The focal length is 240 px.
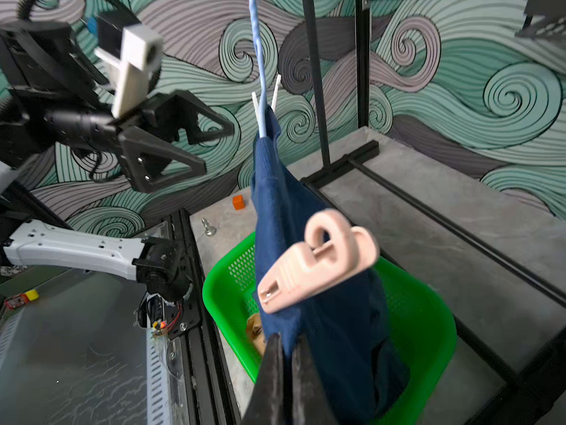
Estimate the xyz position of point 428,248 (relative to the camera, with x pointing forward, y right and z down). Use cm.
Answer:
(52.3, 32.2, 7.3)

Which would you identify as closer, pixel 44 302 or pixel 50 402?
pixel 50 402

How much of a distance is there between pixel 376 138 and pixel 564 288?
1.953 ft

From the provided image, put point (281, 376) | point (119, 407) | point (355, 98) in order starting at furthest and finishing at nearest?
point (355, 98)
point (119, 407)
point (281, 376)

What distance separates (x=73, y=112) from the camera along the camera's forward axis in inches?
10.84

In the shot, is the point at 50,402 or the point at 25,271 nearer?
the point at 50,402

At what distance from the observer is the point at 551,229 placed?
49.9cm

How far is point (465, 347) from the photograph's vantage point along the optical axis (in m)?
0.388

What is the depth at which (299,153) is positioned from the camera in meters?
0.862

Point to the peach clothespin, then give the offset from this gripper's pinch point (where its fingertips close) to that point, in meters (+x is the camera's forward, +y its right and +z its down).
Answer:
(313,268), offset (-0.021, 0.008, -0.033)

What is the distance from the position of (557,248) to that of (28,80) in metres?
0.872

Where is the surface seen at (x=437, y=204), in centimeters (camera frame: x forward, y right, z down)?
(60.3, 39.3, -2.0)

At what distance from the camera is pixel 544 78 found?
17.36 inches

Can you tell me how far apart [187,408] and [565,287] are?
697mm

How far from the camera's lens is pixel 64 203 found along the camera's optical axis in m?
0.643

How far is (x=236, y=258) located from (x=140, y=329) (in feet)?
0.886

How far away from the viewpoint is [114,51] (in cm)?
22.1

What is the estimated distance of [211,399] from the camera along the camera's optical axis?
0.413m
